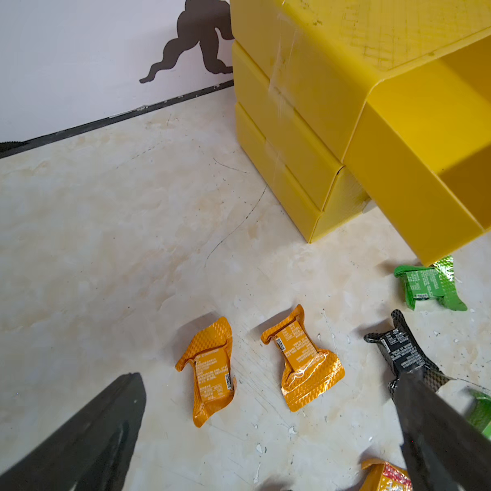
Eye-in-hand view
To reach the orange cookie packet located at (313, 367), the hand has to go right.
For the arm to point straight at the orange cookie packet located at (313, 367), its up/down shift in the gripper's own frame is 16.5 cm down.
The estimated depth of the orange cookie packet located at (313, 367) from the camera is 29.7 cm.
